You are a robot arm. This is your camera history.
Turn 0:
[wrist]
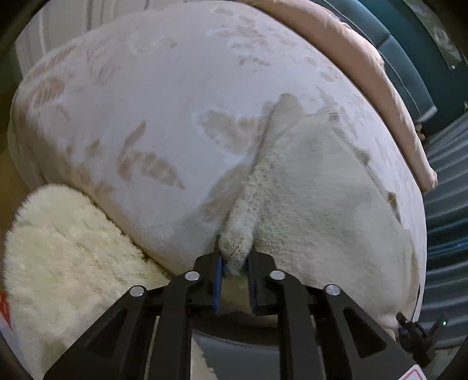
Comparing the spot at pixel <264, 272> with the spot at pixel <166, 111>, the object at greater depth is the spot at pixel <166, 111>.
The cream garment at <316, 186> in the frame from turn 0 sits 16.4 cm from the camera.
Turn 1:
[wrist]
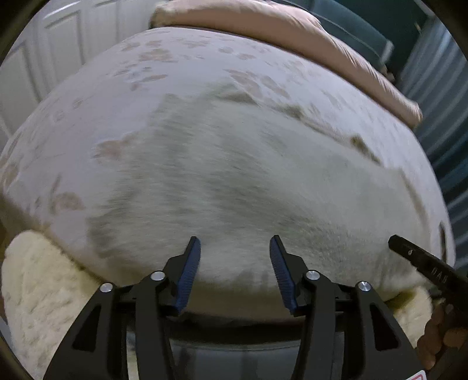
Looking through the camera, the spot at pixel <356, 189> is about 21.0 cm away.
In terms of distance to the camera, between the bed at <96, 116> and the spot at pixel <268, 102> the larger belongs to the spot at pixel <268, 102>.
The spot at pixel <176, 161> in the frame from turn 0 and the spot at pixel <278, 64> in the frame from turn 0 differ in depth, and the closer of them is the spot at pixel <176, 161> in the frame from turn 0.
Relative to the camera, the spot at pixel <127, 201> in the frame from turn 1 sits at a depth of 14.4 cm.
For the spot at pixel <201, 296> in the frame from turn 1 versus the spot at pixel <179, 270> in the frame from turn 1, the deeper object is the spot at pixel <201, 296> in the frame from turn 1.
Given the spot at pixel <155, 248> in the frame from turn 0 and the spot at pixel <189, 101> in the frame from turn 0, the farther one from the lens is the spot at pixel <189, 101> in the frame from turn 0.
